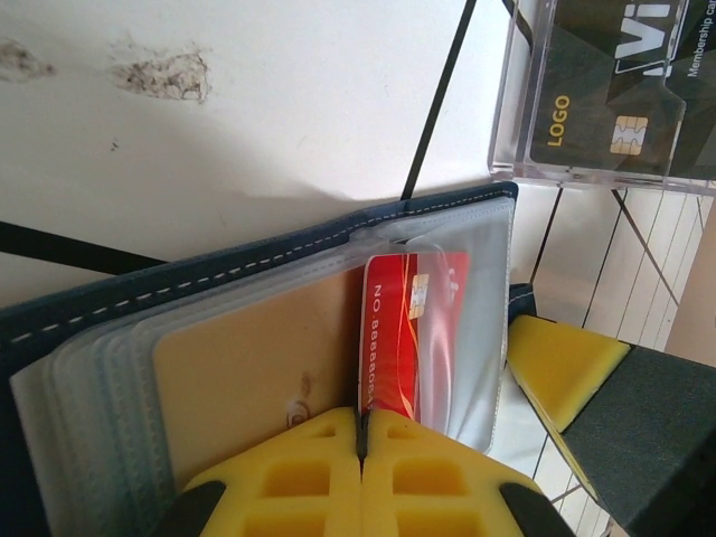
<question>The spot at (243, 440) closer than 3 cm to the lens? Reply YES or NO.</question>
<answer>NO.</answer>
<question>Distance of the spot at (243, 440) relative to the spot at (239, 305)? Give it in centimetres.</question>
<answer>2 cm.</answer>
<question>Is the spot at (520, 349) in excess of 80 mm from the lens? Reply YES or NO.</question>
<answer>YES.</answer>
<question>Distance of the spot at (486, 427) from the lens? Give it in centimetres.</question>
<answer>15 cm.</answer>
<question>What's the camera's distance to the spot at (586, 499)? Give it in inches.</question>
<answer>16 in.</answer>
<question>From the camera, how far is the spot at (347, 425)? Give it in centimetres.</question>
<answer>8 cm.</answer>
